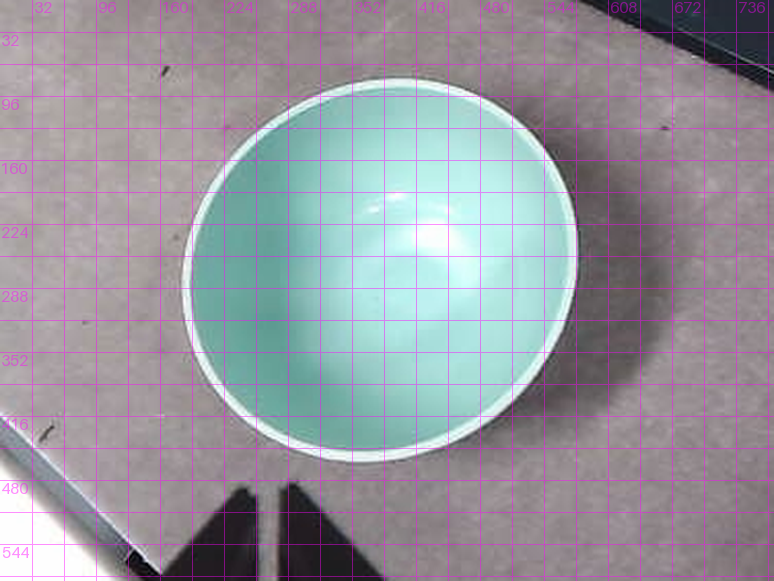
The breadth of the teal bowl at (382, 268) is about 0.119 m.
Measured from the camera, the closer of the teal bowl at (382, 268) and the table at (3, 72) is the teal bowl.
